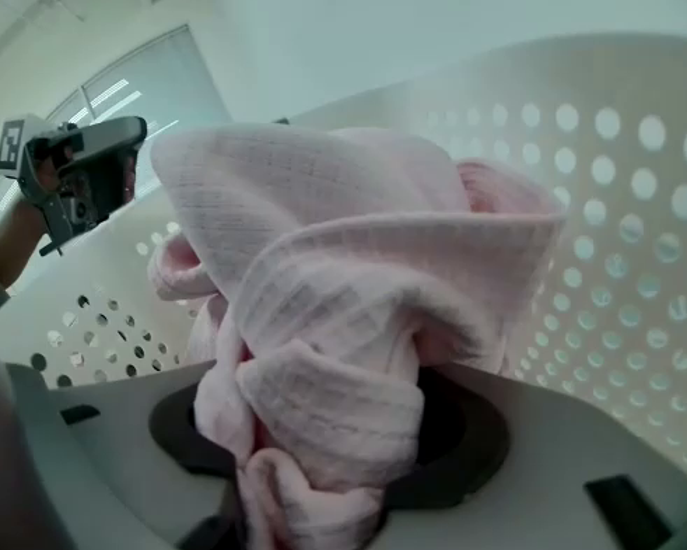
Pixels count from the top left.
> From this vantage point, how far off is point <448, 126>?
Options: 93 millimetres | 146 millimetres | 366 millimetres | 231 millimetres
366 millimetres
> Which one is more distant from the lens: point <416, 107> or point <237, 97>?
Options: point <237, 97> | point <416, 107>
point <237, 97>
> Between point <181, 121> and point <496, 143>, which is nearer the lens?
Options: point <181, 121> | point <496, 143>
point <496, 143>
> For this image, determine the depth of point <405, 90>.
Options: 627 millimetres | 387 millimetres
387 millimetres
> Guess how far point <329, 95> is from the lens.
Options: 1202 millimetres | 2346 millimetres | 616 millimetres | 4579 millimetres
616 millimetres
